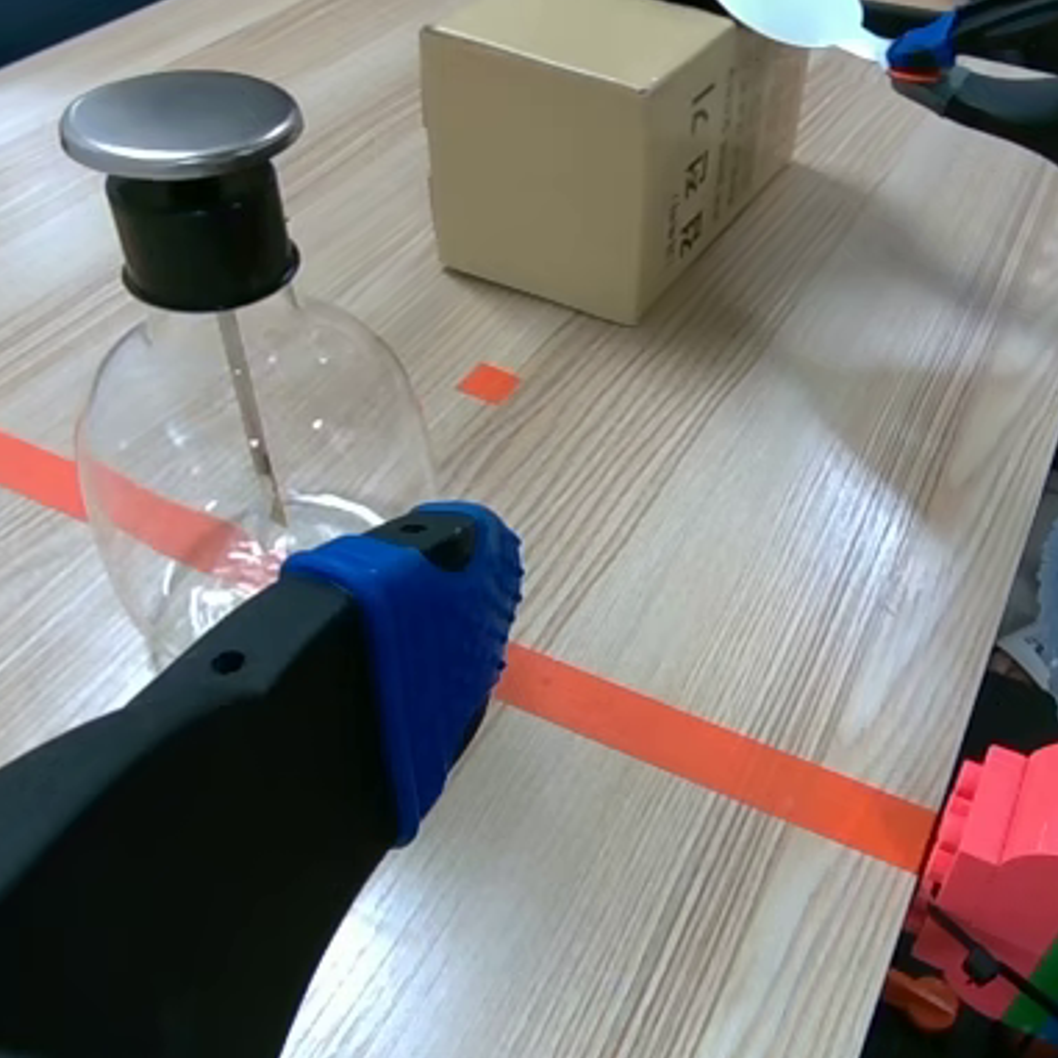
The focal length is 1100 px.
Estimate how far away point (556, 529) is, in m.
0.366
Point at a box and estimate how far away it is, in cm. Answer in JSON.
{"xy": [609, 123], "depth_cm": 39.7}
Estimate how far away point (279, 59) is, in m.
0.622
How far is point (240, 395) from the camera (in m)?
0.264
